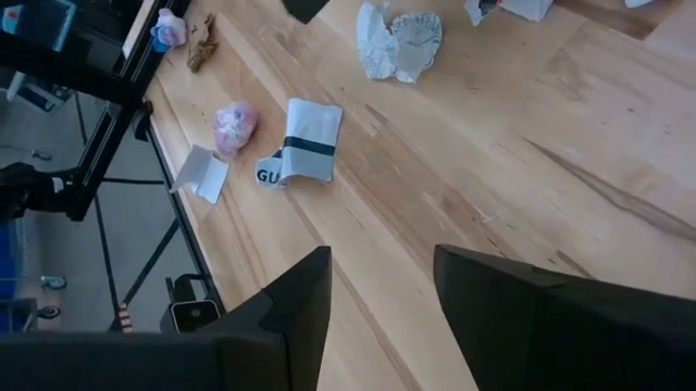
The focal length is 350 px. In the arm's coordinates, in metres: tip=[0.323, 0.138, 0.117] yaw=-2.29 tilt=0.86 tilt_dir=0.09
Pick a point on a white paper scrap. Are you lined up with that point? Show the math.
White paper scrap: pixel (203, 169)
Spot straight below the gripper: (505, 262)
Error right in the picture ≈ -0.313 m
Error up in the picture ≈ 0.105 m
Picture right, in the arm's axes = (cos(yaw), sin(yaw)) = (cos(-2.29), sin(-2.29)) = (-0.659, -0.752)
Picture up, in the arm's axes = (-sin(yaw), cos(yaw)) = (0.752, -0.659)
Move = error right × picture right + error up × picture up = -0.313 × (-0.659, -0.752) + 0.105 × (0.752, -0.659) = (0.285, 0.166) m
Target = tip + move = (0.323, 0.138) + (0.285, 0.166) = (0.608, 0.304) m
Distance to move = √(0.285² + 0.166²) = 0.330 m
Lined up (within 0.02 m)? 0.330 ≥ 0.02, so no
